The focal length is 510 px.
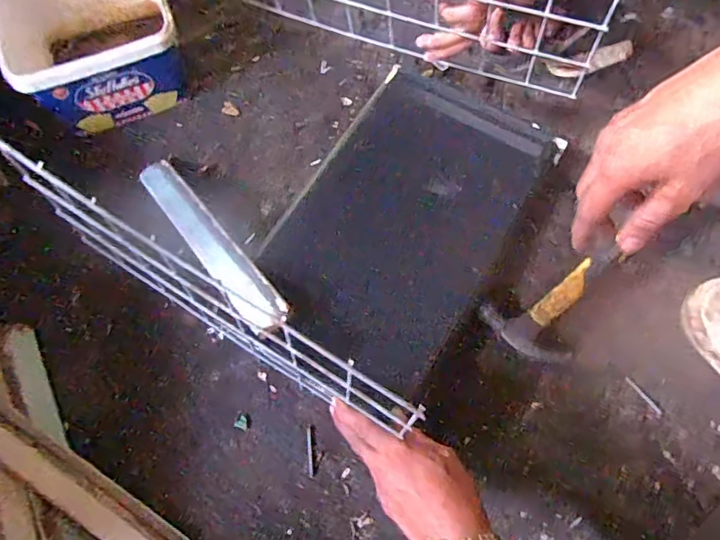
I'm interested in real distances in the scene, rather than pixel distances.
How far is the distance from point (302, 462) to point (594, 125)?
550 mm

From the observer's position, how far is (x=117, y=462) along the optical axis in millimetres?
507

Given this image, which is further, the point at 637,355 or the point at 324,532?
the point at 637,355

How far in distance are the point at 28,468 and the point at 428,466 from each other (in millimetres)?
367

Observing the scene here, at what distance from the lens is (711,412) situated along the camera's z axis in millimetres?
511

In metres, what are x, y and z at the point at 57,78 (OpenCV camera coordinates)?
(-0.325, -0.205, 0.546)

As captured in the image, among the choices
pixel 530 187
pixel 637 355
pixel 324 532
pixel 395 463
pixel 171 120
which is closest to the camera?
pixel 395 463

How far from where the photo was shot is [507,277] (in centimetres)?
57.0

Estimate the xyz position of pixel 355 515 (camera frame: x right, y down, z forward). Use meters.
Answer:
(-0.004, 0.238, 0.493)

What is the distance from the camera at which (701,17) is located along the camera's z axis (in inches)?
28.66

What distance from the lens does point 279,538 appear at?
46.5 centimetres

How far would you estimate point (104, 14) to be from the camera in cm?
67.7

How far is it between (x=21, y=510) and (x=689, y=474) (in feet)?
1.988

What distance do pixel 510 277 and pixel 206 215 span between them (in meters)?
0.349

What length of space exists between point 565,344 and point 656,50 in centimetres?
48.6

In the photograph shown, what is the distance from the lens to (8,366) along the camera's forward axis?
523 millimetres

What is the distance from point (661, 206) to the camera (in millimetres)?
340

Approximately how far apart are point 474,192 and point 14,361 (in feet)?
1.755

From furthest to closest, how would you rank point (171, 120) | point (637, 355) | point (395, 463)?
point (171, 120)
point (637, 355)
point (395, 463)

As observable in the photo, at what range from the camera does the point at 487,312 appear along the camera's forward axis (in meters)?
0.557

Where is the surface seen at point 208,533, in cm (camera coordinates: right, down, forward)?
(-13.9, 24.1, 46.6)

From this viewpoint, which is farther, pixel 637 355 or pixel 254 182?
pixel 254 182

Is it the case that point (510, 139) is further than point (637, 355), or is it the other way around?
point (510, 139)
